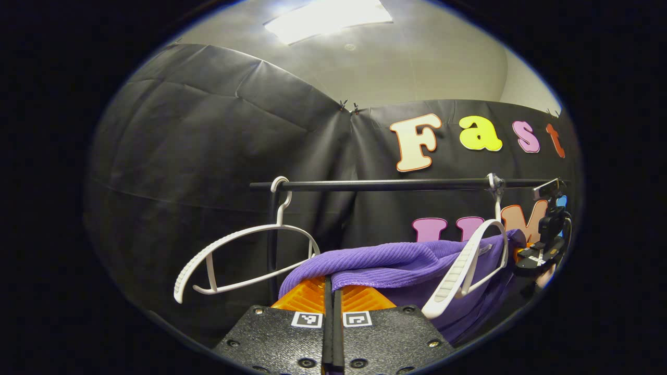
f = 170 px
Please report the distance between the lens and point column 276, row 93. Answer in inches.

Roughly 21.4 inches.

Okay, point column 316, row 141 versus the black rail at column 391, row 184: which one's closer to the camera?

It looks like the black rail at column 391, row 184 is nearer.

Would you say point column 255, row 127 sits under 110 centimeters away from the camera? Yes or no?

Yes.

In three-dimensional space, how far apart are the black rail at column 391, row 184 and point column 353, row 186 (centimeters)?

Just about 5.4 centimeters.

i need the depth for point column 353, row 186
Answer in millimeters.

I'd say 233 millimeters.

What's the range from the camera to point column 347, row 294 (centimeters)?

The camera is 9.3 centimeters from point column 347, row 294.

